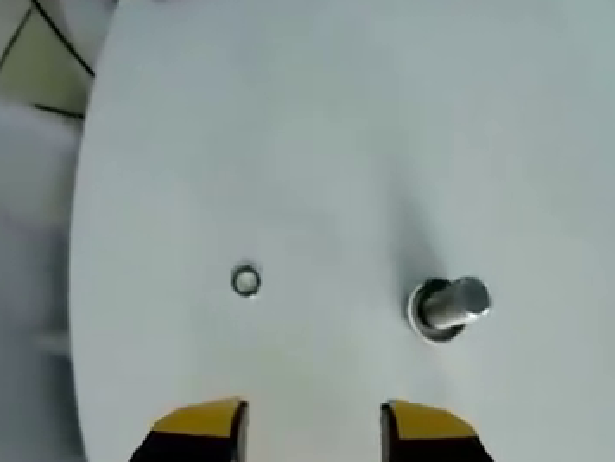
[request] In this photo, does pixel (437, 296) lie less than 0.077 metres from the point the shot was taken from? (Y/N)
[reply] N
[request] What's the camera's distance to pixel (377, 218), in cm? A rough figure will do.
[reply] around 22 centimetres
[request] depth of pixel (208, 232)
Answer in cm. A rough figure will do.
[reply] around 22 centimetres
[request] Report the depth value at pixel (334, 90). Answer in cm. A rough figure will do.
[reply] around 25 centimetres
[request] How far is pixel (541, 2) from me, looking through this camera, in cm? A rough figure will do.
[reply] around 30 centimetres
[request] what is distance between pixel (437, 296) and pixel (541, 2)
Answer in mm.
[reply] around 390 millimetres
